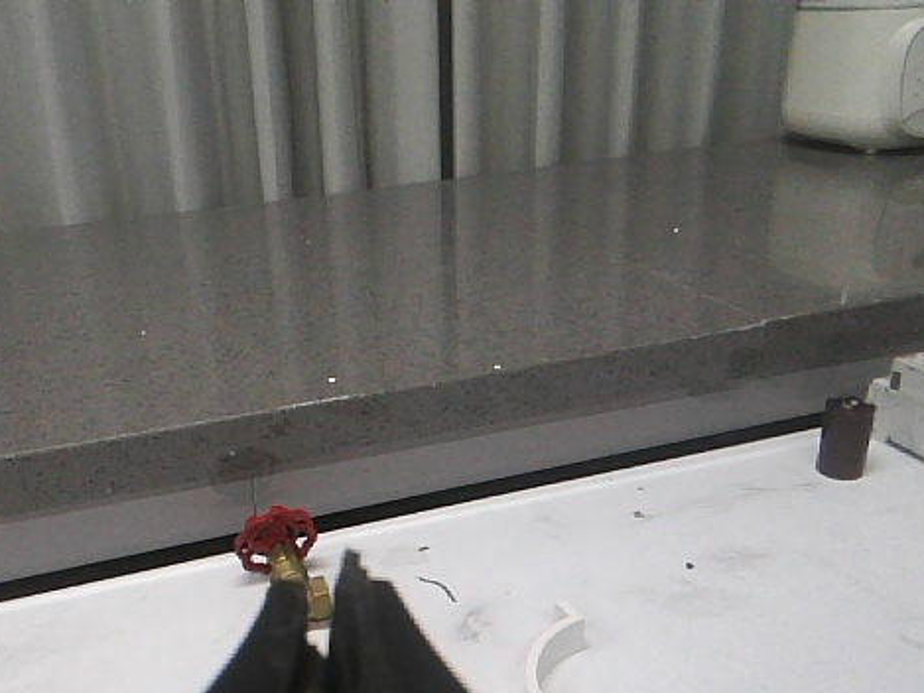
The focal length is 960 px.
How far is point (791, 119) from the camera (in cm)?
133.7
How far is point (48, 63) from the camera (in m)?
1.096
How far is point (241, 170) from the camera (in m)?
1.249
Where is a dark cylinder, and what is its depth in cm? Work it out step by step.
Pixel: (850, 418)
Opposite edges: (839, 479), (851, 396)
Size in pixels = √((851 - 839)² + (479 - 396)²) = 84 px
Real size ≈ 5.8 cm
Distance = focal length · real size / size in pixels = 960 · 5.8 / 84 = 66.3 cm
